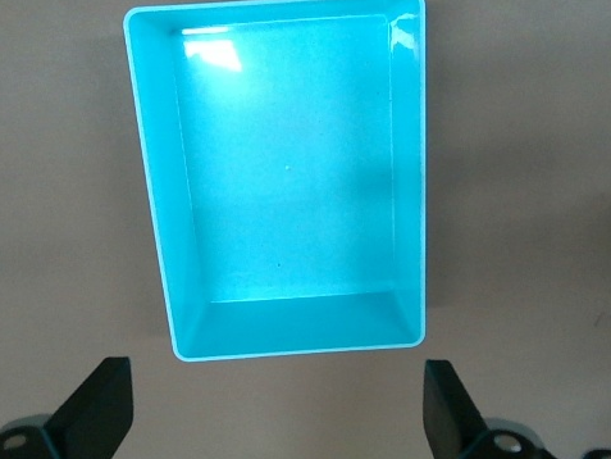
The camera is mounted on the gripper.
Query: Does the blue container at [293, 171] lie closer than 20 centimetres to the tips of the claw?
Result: No.
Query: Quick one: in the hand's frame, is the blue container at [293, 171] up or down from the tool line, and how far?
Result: 6.1 centimetres up.
